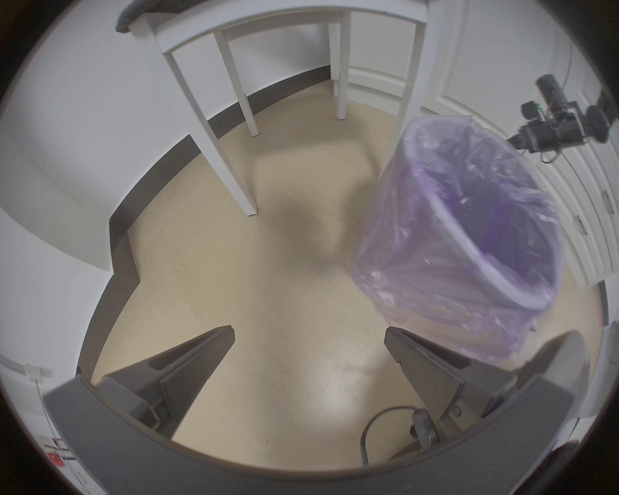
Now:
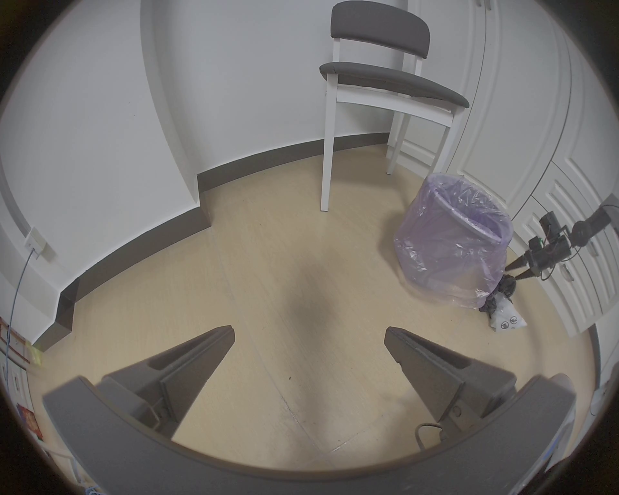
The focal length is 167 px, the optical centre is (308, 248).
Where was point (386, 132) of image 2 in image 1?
[326, 65]
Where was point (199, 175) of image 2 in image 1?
[110, 220]
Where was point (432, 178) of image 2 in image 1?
[414, 139]
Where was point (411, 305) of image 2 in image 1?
hidden
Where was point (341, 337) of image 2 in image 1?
[308, 400]
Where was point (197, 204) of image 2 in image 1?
[111, 272]
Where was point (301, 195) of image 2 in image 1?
[222, 197]
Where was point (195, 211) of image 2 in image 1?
[113, 280]
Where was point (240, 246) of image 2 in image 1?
[170, 304]
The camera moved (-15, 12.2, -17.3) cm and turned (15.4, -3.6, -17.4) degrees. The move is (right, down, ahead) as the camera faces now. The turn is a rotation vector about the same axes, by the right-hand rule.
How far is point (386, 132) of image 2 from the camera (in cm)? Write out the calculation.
In image 1: (326, 65)
Lens distortion: too large to triangulate
Depth by eye ≈ 103.4 cm
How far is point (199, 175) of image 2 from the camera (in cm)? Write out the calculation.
In image 1: (110, 220)
Lens distortion: too large to triangulate
Depth by eye ≈ 62.4 cm
